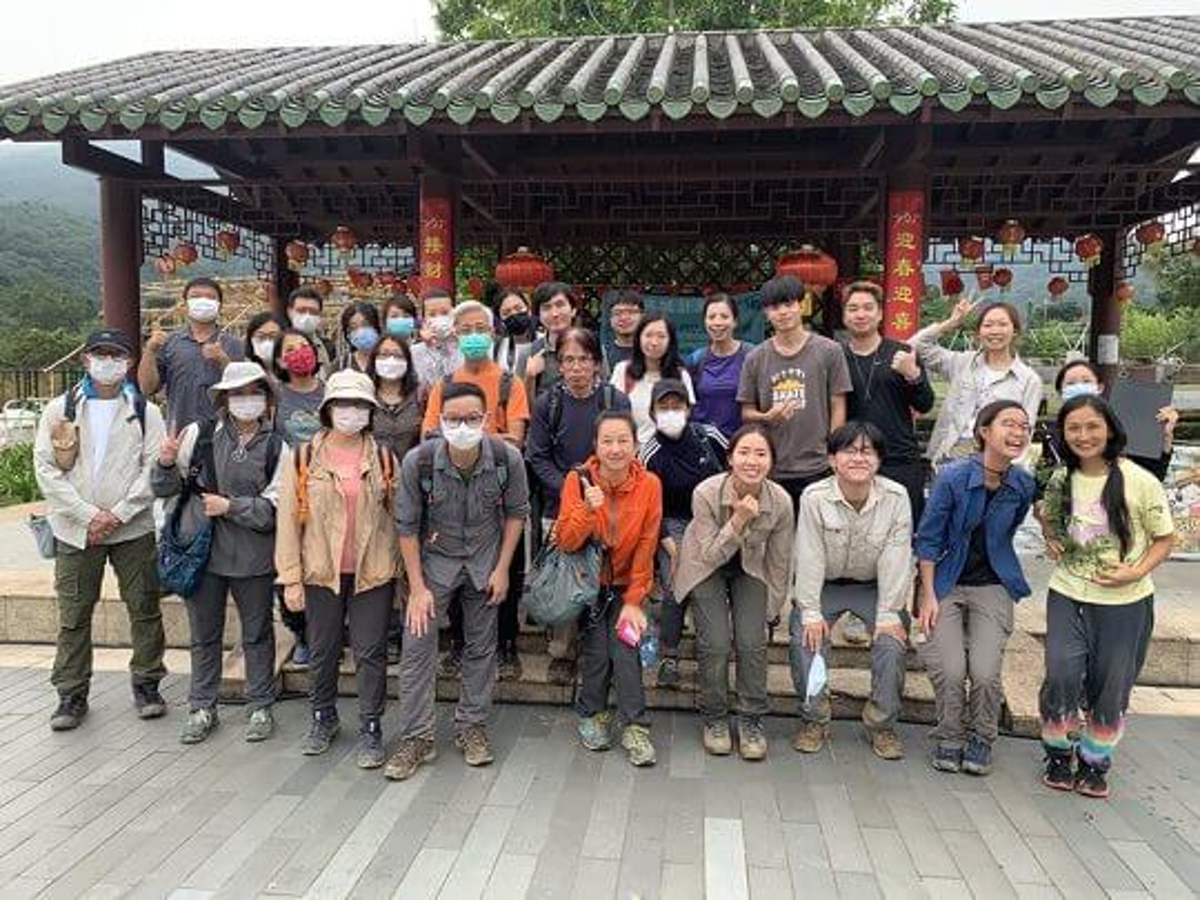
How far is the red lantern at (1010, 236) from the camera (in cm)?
807.0
